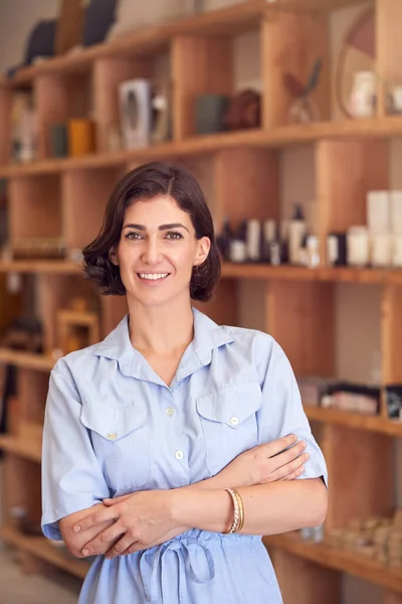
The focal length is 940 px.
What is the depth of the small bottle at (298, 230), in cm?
335.7
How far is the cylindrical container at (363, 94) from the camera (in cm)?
306.2
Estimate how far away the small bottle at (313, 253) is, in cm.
321.7
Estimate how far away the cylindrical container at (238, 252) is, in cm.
356.4
